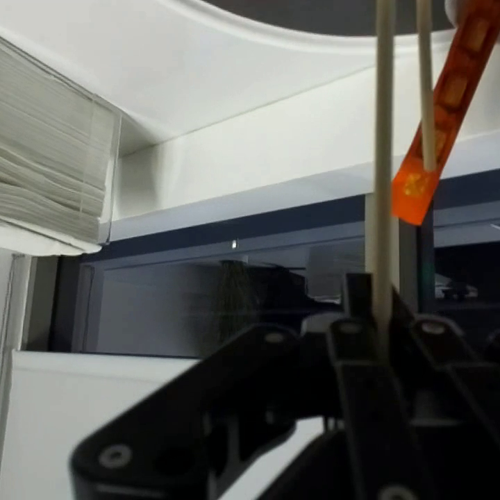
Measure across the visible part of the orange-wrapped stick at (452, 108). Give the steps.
True size ≈ 1.7 cm
Opposite edges: (434, 101), (465, 113)
Apparent size = √((465 − 434)² + (113 − 101)²) = 33 px
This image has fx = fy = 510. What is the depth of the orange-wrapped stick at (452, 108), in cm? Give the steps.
Distance from the camera = focal length × true size / apparent size = 510 × 1.7 / 33 = 26.3 cm
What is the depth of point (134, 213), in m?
0.77
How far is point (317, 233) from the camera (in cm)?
85.7
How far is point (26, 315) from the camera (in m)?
1.17
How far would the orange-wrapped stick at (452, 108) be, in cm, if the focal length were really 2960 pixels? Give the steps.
Distance from the camera = focal length × true size / apparent size = 2960 × 1.7 / 33 = 152.5 cm
